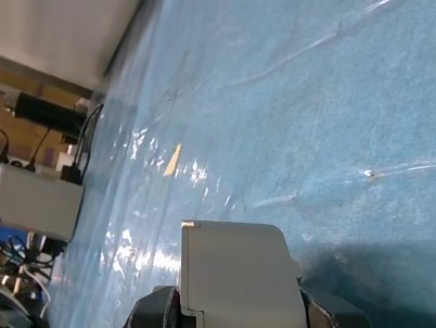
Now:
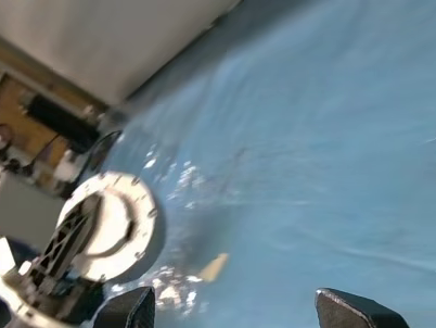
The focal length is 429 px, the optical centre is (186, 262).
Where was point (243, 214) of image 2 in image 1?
[190, 102]
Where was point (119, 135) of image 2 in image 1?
[103, 109]
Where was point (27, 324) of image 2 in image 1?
moved
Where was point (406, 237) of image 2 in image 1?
[297, 27]
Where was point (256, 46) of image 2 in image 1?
out of view
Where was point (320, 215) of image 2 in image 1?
[241, 60]
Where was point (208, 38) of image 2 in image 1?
out of view
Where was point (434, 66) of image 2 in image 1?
out of view
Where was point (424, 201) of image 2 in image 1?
out of view
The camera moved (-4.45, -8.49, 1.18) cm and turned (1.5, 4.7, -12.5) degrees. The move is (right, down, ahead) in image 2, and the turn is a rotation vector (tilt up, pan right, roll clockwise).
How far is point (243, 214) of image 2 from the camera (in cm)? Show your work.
Match in image 1: (190, 102)
Lens distortion: small
Without the rotation = (190, 102) rotated by (-1.5, -4.7, 12.5) degrees = (188, 115)
Disparity in y = 115 - 214 = -99 px
Pixels from centre = 115 - 262 = -147 px
Depth = (focal length * move down - pixels from centre * move ahead) / disparity = (429 * (-8.49) - (-147) * 1.18) / (-99) = (-3642.21 - (-173.46)) / (-99) = -3468.75 / (-99) = 35.0 cm
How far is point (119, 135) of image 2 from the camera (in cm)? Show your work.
Match in image 1: (103, 109)
Lens distortion: small
Without the rotation = (103, 109) rotated by (-1.5, -4.7, 12.5) degrees = (102, 101)
Disparity in y = 101 - 135 = -34 px
Pixels from centre = 101 - 262 = -161 px
Depth = (focal length * move down - pixels from centre * move ahead) / disparity = (429 * (-8.49) - (-161) * 1.18) / (-34) = (-3642.21 - (-189.98)) / (-34) = -3452.23 / (-34) = 101.5 cm
